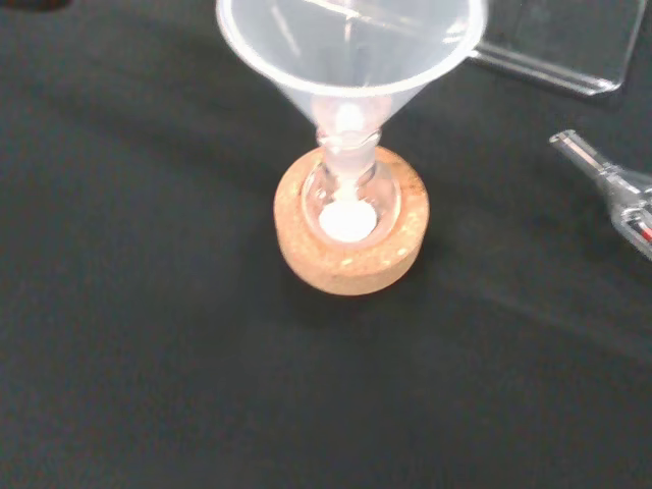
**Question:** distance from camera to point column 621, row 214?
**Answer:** approximately 13.5 inches

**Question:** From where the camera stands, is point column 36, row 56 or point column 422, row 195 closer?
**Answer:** point column 422, row 195

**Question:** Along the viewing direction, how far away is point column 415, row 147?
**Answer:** approximately 14.6 inches

